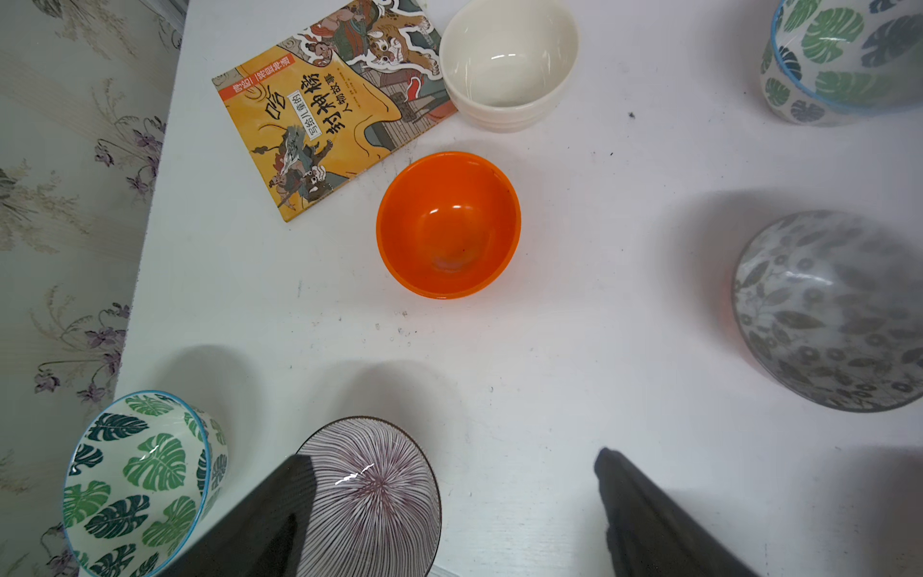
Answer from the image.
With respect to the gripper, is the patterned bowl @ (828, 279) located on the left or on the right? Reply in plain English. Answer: My answer: right.
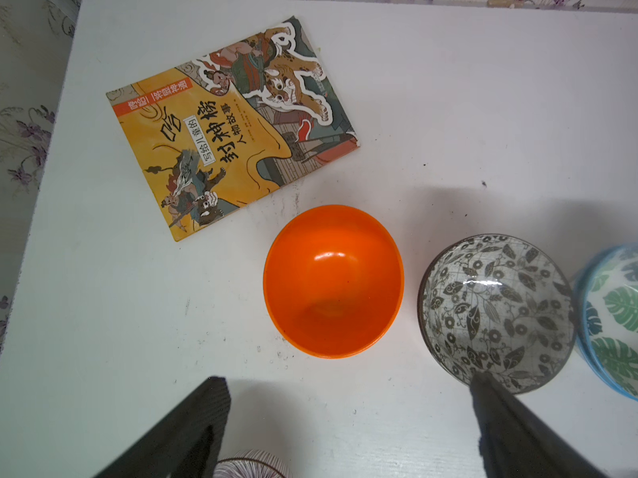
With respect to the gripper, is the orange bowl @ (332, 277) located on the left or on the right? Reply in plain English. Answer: My answer: left.
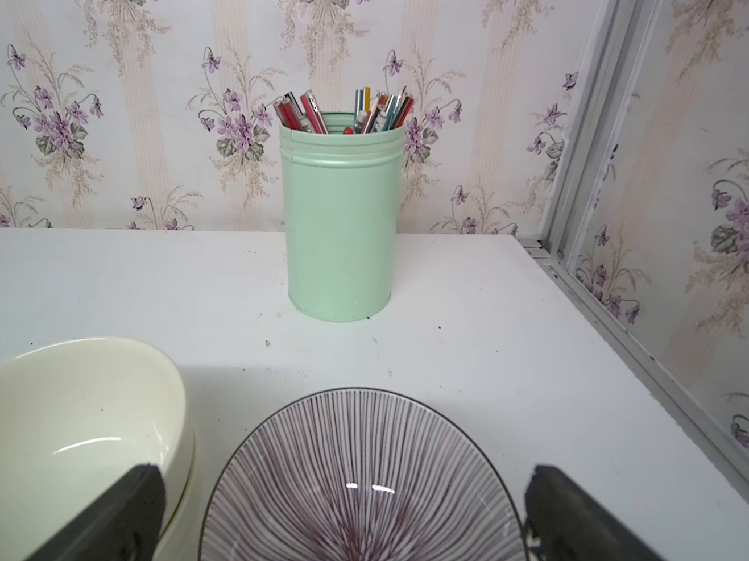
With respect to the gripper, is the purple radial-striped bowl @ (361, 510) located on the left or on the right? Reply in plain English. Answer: My answer: right.
